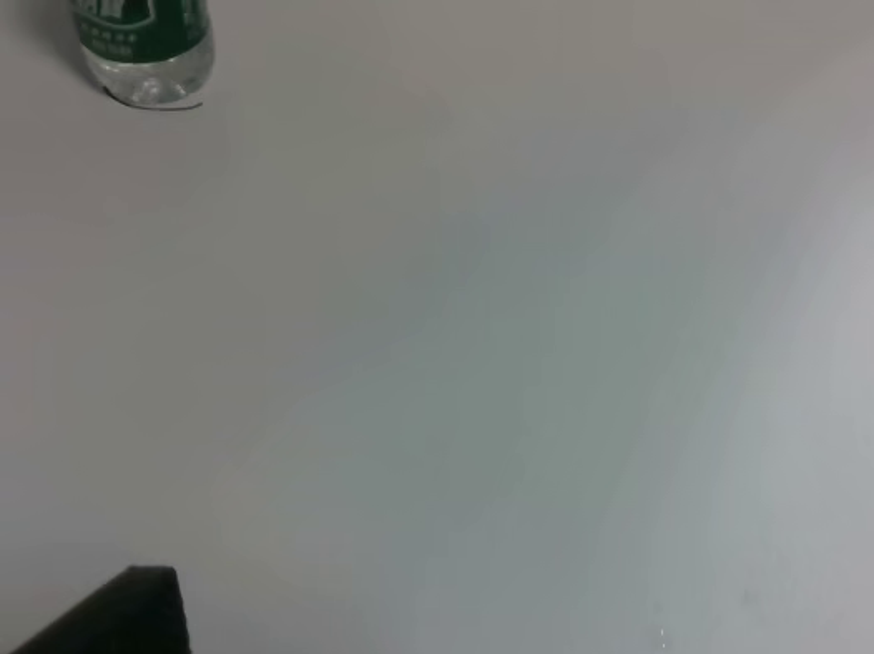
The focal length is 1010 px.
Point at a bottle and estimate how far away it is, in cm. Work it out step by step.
Position in the image: (150, 48)
Endpoints: (85, 53), (213, 53)
Size in the image = 213 - 85 = 128 px
Physical size: about 5.6 cm
Depth = focal length * physical size / size in the image = 1010 * 5.6 / 128 = 44.2 cm
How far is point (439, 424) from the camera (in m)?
0.388
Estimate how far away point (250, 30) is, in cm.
52.9
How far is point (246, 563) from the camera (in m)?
0.347
